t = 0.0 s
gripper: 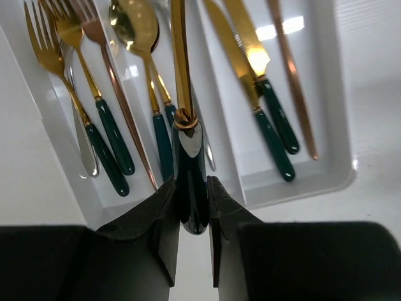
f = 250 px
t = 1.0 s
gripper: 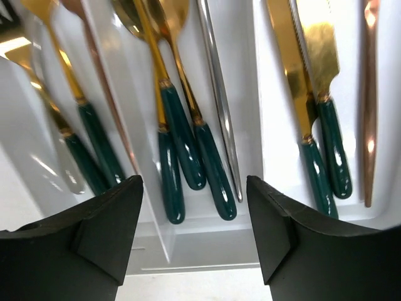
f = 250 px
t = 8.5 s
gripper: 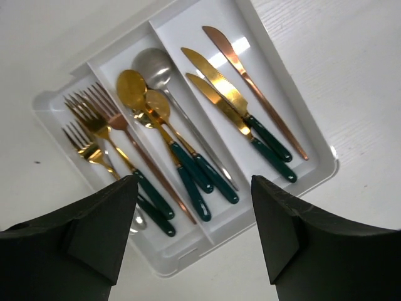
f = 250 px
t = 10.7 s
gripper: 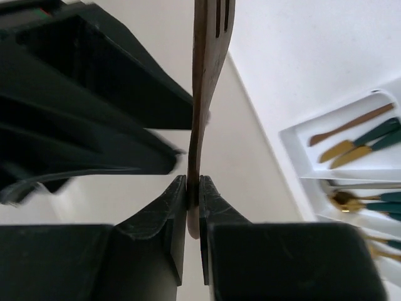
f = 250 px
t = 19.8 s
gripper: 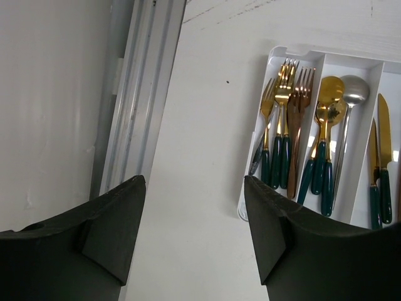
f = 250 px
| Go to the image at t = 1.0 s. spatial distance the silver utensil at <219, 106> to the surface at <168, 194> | 3.1 inches |
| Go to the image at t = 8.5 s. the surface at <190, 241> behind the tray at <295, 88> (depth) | 2.3 inches |
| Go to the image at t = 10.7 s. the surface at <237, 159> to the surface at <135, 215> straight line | 22.3 inches |
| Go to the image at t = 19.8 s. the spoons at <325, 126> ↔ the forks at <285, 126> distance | 2.3 inches |
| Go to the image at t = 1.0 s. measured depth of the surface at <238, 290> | 10.5 inches |
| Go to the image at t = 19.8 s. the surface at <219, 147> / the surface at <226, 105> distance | 2.8 inches |
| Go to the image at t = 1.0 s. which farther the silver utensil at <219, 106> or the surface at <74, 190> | the surface at <74, 190> |
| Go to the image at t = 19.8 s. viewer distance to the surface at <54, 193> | 15.5 inches |
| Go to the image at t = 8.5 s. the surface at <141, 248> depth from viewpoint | 12.2 inches |
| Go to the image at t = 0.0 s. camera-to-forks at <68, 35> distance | 9.0 inches |
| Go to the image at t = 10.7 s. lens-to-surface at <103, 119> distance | 3.6 inches |
